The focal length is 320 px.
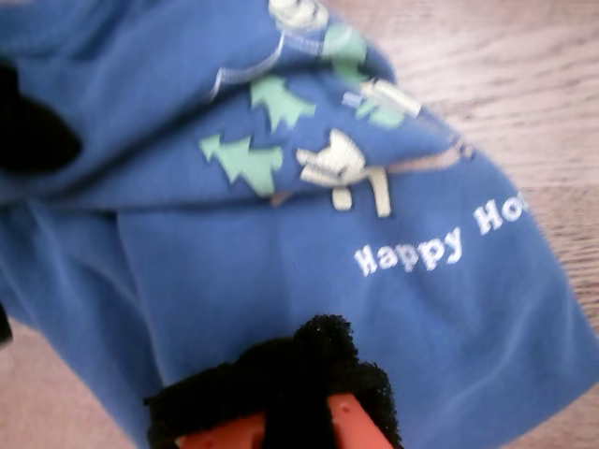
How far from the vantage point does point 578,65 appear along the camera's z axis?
0.134 meters

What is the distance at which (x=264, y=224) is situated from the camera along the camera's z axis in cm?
11.5

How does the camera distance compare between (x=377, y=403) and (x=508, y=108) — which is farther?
(x=508, y=108)

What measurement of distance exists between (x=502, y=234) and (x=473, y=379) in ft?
0.168

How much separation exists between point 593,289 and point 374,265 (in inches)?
4.21

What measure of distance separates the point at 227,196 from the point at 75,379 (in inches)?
5.69

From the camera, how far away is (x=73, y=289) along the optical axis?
0.463 feet

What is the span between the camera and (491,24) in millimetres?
139

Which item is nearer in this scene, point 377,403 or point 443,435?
point 377,403

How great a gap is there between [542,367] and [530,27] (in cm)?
14.0

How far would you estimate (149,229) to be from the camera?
0.396ft

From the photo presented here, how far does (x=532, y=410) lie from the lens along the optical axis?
109mm

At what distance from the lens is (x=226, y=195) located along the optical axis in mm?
117

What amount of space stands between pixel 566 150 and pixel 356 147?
10.1 cm

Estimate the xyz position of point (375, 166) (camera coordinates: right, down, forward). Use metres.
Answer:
(0.036, -0.020, 0.112)

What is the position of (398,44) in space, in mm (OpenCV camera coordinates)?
(57, -81, 145)

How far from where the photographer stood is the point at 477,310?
4.52 inches

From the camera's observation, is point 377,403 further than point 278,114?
No

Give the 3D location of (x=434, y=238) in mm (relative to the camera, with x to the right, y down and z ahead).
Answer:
(57, 5, 113)

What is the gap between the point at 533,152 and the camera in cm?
13.7

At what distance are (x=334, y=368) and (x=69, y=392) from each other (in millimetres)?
168
